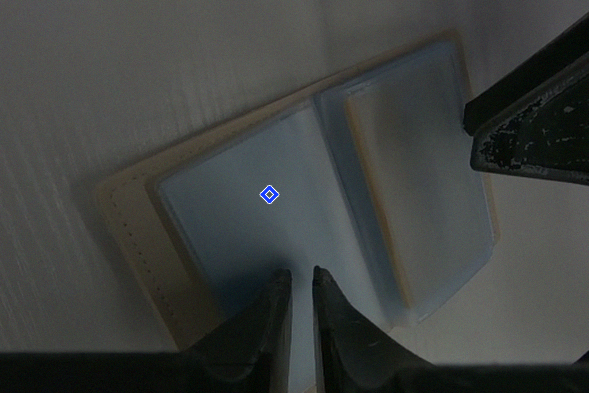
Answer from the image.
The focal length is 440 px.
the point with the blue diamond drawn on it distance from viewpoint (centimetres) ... 14.3
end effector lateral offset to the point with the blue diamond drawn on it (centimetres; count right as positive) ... -1.0
